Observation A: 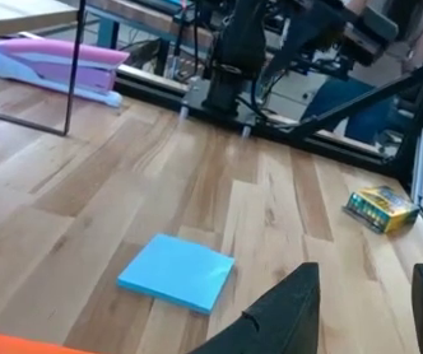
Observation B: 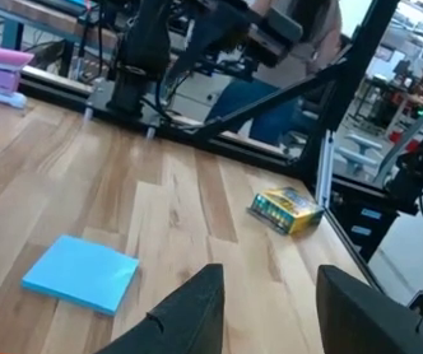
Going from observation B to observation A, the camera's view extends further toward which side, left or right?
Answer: left
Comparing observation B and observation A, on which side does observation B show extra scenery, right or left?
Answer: right
